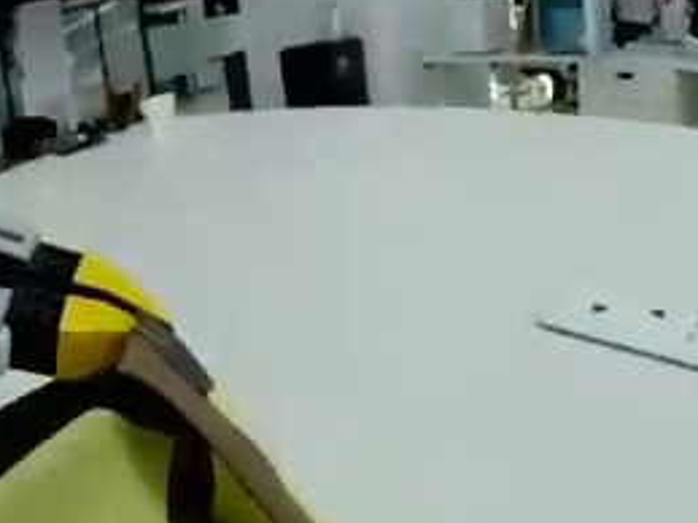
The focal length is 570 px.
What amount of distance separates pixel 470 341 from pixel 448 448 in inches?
3.24

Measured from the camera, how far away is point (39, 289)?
203 millimetres

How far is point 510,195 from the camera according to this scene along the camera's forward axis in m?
0.50

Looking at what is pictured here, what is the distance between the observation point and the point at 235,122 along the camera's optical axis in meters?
1.23

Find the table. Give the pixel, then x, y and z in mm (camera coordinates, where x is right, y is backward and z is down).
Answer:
[661,233], at (232, -381, -25)

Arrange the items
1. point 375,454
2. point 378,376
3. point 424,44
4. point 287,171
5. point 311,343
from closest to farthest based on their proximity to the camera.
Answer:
point 375,454, point 378,376, point 311,343, point 287,171, point 424,44

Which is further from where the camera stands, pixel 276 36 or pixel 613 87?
pixel 276 36

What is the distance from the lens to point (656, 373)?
23.6 centimetres

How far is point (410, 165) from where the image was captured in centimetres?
64.1

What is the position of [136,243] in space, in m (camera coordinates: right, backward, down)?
(-0.211, -0.537, -0.020)

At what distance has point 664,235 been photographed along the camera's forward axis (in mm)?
377

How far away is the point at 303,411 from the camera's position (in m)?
0.26

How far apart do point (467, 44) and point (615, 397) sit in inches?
96.23

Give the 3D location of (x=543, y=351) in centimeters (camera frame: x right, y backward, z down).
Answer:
(9.6, -27.1, 4.5)

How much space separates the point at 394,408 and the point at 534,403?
6.3cm

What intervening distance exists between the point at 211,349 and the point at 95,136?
1317 mm

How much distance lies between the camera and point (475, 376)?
262 millimetres

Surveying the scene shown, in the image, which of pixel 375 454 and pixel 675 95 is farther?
pixel 675 95
